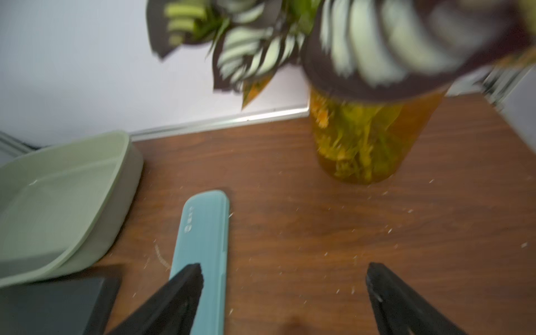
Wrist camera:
L/R offset from the fingertips to the teal case near 203,228 = left: 105 mm
the teal case near 203,228 approach depth from the gripper tips = 148 mm
